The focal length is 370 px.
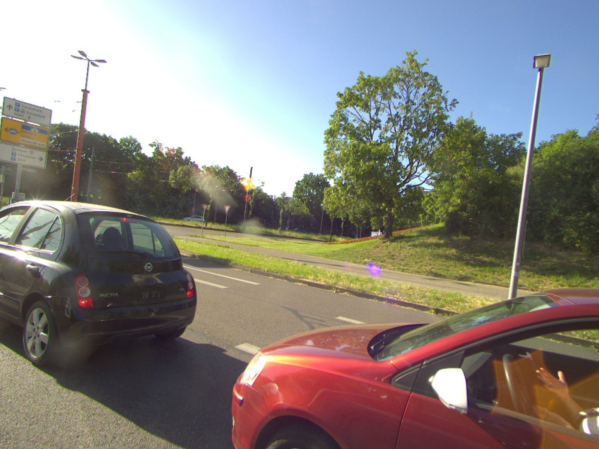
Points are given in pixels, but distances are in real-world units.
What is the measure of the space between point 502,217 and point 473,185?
393 cm

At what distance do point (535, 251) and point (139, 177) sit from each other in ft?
242

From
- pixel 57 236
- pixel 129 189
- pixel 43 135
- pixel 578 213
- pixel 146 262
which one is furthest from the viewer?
pixel 129 189

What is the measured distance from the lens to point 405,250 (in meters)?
21.3

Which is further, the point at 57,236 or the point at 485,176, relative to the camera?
the point at 485,176

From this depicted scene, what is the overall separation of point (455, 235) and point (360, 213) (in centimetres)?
1991

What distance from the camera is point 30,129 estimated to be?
20.2 m

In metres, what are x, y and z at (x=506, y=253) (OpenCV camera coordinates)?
(10.14, 1.38, 18.19)

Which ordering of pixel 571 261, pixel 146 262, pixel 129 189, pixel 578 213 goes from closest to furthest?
pixel 146 262 < pixel 571 261 < pixel 578 213 < pixel 129 189

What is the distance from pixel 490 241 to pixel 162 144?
69.7 m

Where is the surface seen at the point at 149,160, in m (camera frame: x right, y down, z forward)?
(-29.83, -12.16, 73.41)

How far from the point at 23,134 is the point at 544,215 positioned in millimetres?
27643

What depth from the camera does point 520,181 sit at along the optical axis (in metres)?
21.1

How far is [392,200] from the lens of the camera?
24414 mm

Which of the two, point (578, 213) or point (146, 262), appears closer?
point (146, 262)

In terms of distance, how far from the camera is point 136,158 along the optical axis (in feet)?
236

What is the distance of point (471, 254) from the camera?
746 inches

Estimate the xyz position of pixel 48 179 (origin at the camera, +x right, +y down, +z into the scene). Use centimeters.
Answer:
(-4278, -736, 6280)

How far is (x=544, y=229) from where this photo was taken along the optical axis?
18279 mm

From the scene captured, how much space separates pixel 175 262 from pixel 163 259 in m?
0.14

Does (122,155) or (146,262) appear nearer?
(146,262)

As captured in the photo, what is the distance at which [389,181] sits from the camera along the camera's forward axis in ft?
65.1

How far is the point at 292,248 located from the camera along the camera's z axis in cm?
2951
